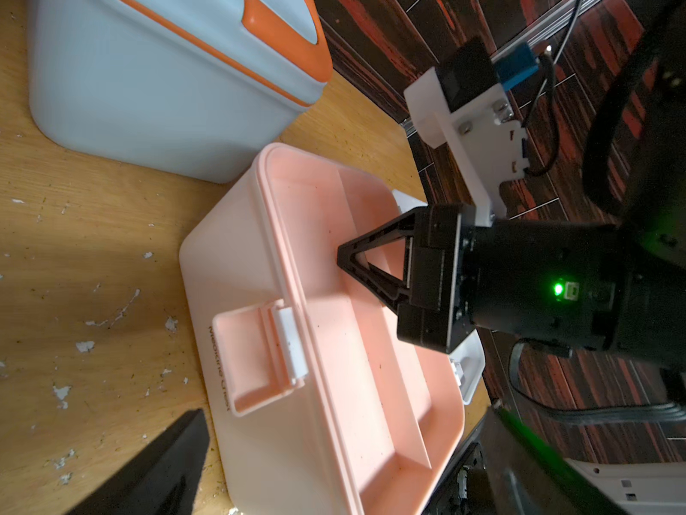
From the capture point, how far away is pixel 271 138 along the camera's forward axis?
0.243 metres

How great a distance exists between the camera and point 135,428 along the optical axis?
0.182 meters

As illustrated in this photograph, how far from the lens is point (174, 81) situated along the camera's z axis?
175 mm

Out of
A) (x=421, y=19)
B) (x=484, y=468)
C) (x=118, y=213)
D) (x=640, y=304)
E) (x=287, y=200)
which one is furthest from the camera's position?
(x=421, y=19)

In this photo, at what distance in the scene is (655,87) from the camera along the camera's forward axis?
0.115 m

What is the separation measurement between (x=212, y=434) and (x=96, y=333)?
104 mm

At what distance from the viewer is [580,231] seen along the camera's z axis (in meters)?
0.138

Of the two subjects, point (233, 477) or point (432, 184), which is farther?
point (432, 184)

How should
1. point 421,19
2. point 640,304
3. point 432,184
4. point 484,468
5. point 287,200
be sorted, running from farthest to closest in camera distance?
point 432,184, point 421,19, point 287,200, point 640,304, point 484,468

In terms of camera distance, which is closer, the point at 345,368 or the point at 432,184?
the point at 345,368

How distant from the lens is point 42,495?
0.146 m

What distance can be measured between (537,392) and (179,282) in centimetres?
74.3

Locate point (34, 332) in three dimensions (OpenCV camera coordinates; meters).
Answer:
(-0.178, 0.041, 0.164)

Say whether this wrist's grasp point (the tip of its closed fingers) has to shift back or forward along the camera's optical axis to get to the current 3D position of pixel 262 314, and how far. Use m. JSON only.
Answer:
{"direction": "forward", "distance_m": 0.038}

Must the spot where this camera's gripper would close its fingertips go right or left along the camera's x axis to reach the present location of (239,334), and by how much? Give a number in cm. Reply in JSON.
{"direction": "left", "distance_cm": 4.5}

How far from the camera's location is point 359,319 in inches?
8.26

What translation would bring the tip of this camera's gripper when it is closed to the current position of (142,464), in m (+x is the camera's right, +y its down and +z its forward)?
(-0.048, -0.004, -0.025)

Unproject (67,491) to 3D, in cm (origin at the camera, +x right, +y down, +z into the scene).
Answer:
(-15.0, 11.9, 15.3)

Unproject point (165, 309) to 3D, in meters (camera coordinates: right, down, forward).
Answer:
(-0.136, 0.038, 0.218)

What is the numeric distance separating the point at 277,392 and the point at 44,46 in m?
0.211

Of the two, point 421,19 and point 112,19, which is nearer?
point 112,19

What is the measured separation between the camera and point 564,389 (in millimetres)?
612

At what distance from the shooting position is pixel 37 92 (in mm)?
177

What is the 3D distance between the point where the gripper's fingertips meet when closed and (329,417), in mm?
40

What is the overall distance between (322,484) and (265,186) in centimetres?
14.1

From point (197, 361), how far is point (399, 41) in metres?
0.674

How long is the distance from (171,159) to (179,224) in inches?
1.96
